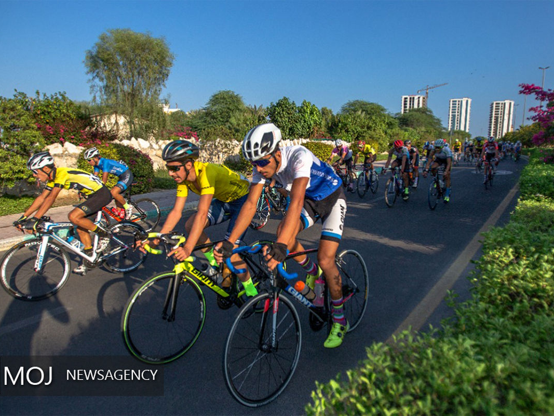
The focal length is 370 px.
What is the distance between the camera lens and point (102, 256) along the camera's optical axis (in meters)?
5.69

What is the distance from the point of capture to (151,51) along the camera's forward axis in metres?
35.7

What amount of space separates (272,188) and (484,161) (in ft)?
33.2

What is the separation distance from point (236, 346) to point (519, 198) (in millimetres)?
5978

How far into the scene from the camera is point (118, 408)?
2922 millimetres

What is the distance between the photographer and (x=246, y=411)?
2.89 meters

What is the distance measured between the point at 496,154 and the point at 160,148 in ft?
49.9

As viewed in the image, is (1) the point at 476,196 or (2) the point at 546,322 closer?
(2) the point at 546,322

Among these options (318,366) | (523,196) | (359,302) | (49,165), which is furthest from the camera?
(523,196)

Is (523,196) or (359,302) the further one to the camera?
(523,196)

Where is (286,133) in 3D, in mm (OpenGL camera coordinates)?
(877, 7066, -35059)

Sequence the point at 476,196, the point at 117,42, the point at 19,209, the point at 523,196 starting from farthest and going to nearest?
1. the point at 117,42
2. the point at 476,196
3. the point at 19,209
4. the point at 523,196

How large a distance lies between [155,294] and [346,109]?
7506 cm

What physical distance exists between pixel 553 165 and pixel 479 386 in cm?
1168

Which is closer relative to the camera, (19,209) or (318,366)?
(318,366)

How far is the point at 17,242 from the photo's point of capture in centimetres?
741

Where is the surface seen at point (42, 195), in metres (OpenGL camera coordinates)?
(-3.48, 0.18, -5.40)

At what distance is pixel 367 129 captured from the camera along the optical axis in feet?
130

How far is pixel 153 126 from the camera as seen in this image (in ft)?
107

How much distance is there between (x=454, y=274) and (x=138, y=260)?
5.11 meters

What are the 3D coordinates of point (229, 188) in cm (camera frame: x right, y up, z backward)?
(-58, 24, -455)

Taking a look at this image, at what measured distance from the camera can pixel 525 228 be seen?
12.4 ft

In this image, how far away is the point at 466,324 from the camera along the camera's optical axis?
2.22 meters
